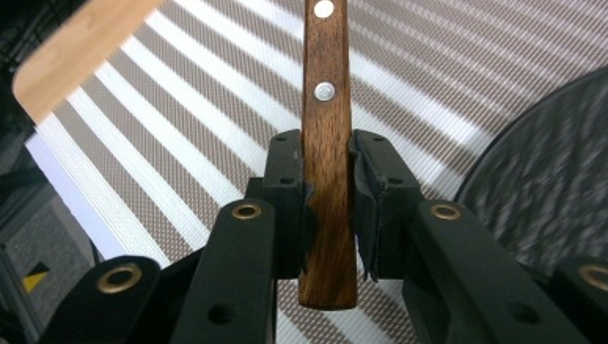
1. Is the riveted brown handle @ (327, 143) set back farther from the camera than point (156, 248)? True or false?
false
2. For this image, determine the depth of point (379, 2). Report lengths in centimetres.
About 18 cm from the camera.
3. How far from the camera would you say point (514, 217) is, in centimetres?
12 cm, roughly.
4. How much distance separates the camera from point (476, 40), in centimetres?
16 cm.
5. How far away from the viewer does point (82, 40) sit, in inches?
Looks like 10 in.
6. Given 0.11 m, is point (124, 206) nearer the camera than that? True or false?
false
